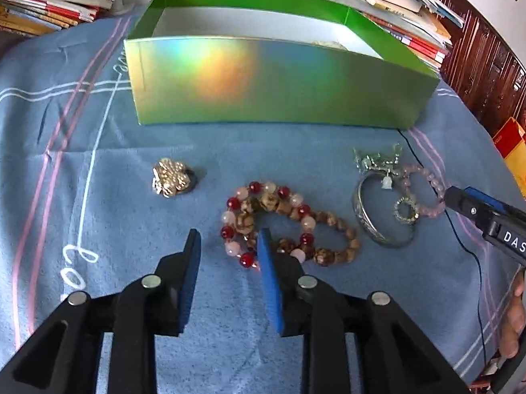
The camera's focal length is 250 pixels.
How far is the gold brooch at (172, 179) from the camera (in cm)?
15.5
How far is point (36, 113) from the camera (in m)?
0.189
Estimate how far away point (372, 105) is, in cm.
18.4
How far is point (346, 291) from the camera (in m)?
0.119
